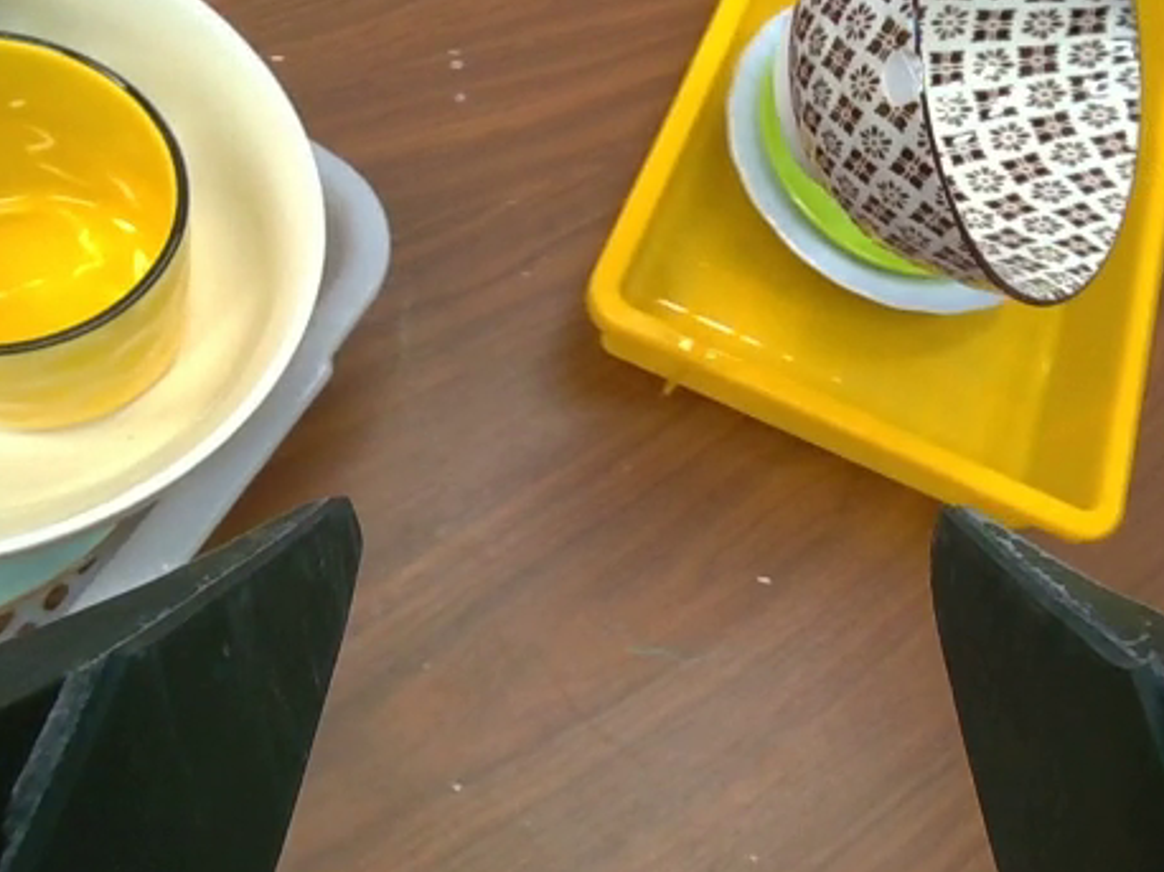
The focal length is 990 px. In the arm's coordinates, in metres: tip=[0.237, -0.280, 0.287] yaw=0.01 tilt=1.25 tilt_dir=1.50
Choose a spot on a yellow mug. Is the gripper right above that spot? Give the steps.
Yellow mug: at (19, 222)
Going straight down, the gripper lands at: (505, 691)
Offset right in the image: about -0.167 m
Offset up in the image: about 0.126 m
Image right, in the arm's axes = (cos(yaw), sin(yaw)) = (cos(0.01), sin(0.01)) = (1.000, 0.010)
Image up, in the arm's axes = (-sin(yaw), cos(yaw)) = (-0.010, 1.000)
Move = offset right * image right + offset up * image up = -0.167 * (1.000, 0.010) + 0.126 * (-0.010, 1.000) = (-0.168, 0.124) m
Goal = tip + move = (0.237, -0.280) + (-0.168, 0.124) = (0.069, -0.156) m
Length of the move = sqrt((-0.168)^2 + 0.124^2) = 0.209 m
Lined up (within 0.02 m)? 0.209 >= 0.02, so no
